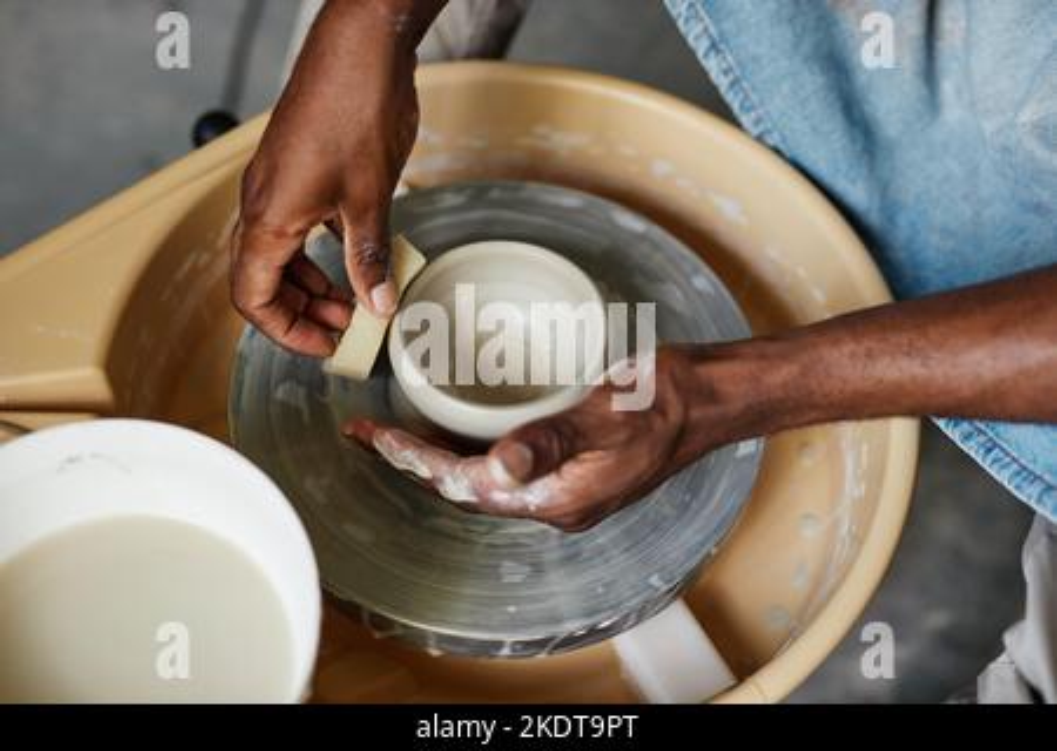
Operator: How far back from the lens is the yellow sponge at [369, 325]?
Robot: 100.6 cm.
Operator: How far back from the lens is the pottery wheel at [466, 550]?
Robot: 100.4 cm.
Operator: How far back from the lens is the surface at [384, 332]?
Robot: 101.0 cm.
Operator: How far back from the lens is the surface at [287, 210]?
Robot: 96.7 cm.
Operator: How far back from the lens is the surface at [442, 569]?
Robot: 99.3 cm.
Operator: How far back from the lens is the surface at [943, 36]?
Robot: 108.4 cm.
